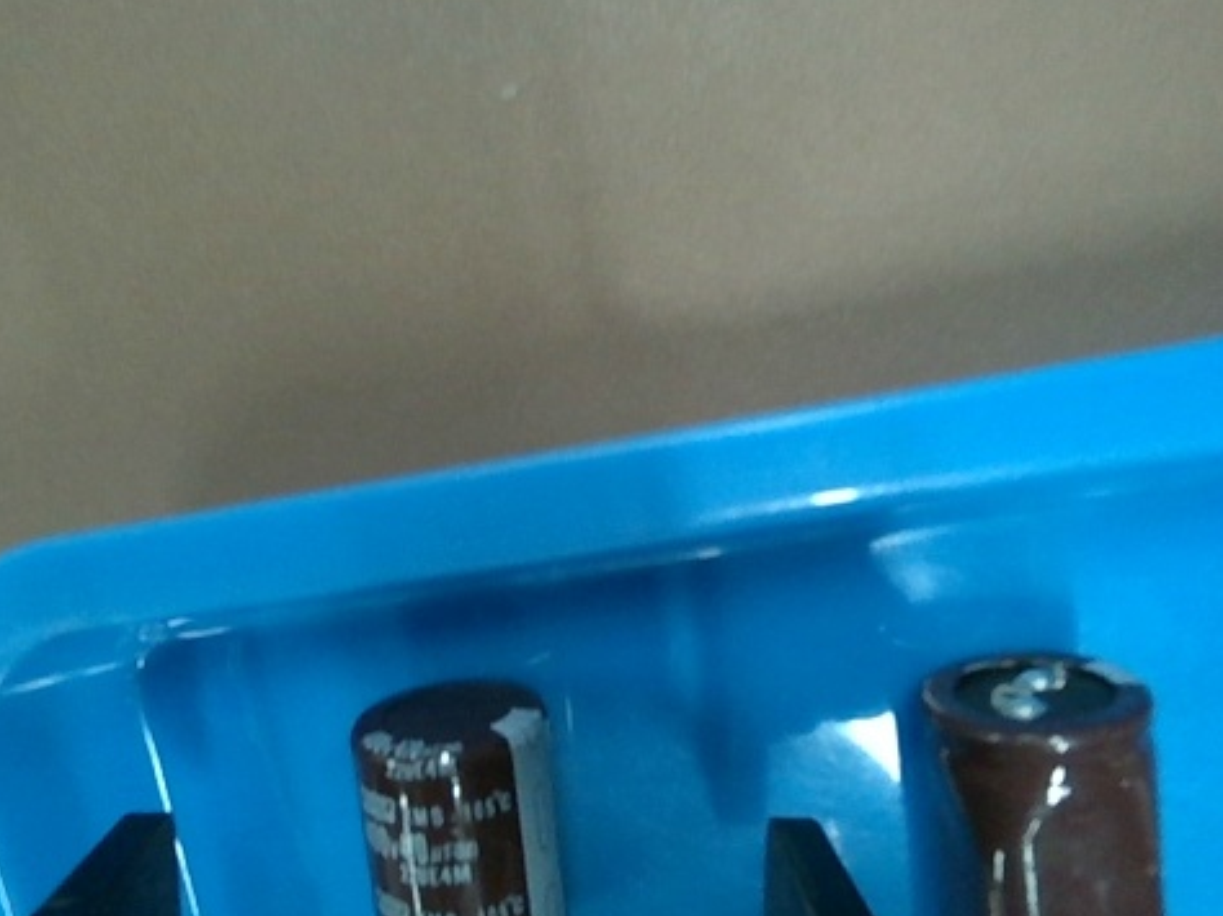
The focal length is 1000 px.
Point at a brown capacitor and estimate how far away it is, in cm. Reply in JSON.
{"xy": [460, 863], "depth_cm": 14.1}
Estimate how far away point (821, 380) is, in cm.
15.2
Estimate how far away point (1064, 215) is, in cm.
14.4
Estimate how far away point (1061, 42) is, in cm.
14.0
